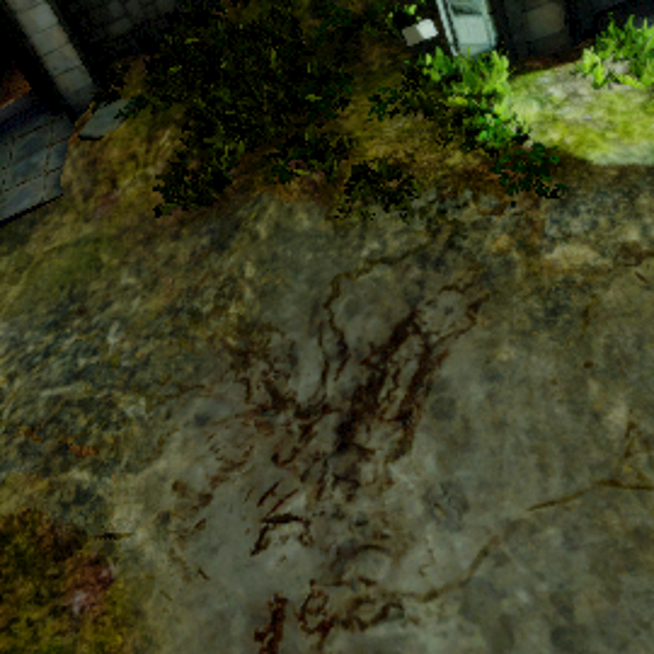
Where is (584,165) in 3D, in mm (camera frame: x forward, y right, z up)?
(7149, 2256, 1478)

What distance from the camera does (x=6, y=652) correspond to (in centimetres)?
644

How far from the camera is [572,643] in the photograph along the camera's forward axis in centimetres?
534

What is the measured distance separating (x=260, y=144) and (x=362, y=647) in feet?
17.5

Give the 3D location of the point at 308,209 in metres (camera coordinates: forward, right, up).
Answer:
(8.10, -0.20, 1.25)

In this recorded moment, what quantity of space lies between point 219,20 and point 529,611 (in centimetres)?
905

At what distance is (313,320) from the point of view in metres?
7.46

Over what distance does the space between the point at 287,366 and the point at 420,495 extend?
67.7 inches

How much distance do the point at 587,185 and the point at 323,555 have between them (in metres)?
3.78

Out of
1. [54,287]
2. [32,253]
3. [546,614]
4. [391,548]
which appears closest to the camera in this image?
[546,614]

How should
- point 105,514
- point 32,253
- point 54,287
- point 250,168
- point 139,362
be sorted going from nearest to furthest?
point 105,514 → point 139,362 → point 250,168 → point 54,287 → point 32,253

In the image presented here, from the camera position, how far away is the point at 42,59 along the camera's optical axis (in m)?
11.2

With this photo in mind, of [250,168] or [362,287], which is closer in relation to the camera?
[362,287]

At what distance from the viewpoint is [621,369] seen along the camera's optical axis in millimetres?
6292

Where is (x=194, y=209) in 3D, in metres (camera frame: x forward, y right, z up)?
(8.92, -1.56, 1.38)

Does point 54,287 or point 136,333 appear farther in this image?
point 54,287

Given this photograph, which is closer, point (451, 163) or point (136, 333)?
point (451, 163)

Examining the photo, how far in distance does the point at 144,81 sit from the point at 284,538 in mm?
7699

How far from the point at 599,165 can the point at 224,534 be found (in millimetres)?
4422

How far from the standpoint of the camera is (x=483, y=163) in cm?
755

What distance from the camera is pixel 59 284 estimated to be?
31.0 feet

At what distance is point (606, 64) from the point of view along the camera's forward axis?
8031 millimetres

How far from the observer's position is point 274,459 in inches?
266
